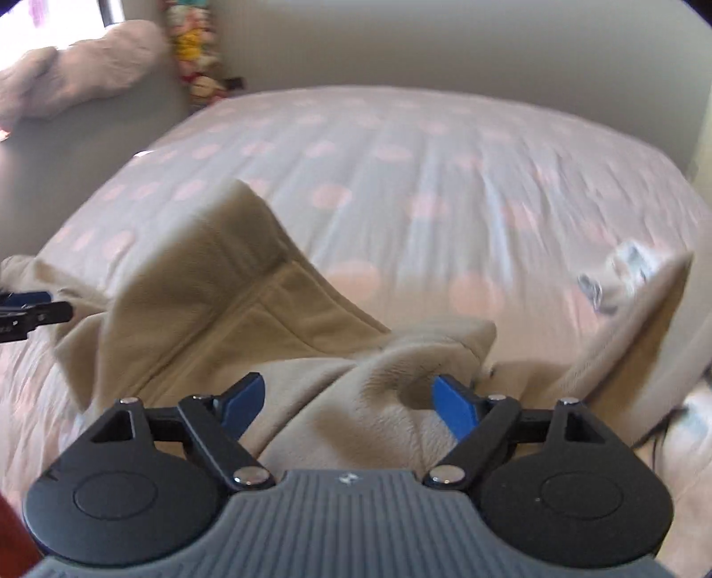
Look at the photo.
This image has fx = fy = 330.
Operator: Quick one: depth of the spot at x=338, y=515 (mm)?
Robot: About 47 millimetres
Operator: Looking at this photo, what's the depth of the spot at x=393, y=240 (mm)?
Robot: About 418 millimetres
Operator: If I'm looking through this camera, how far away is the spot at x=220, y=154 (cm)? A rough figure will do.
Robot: About 65 centimetres
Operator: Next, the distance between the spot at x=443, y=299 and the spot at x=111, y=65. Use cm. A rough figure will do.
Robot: About 181 centimetres
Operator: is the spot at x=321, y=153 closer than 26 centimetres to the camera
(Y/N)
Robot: N
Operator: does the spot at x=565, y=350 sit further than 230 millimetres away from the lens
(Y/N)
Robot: Y
